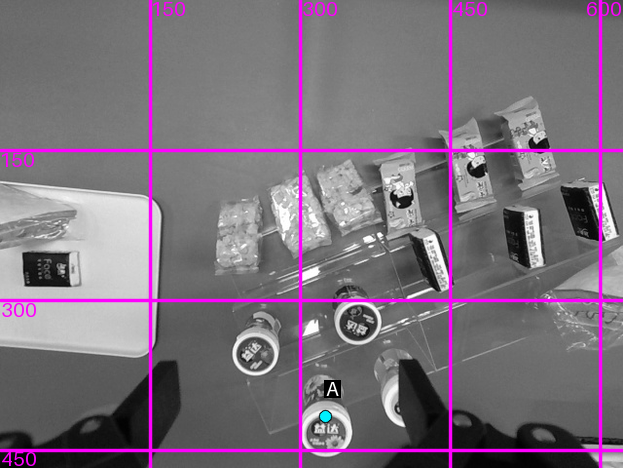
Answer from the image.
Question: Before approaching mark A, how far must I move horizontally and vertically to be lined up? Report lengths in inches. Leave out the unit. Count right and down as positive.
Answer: 0.7, 6.5

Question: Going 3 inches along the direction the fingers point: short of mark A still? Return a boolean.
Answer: True

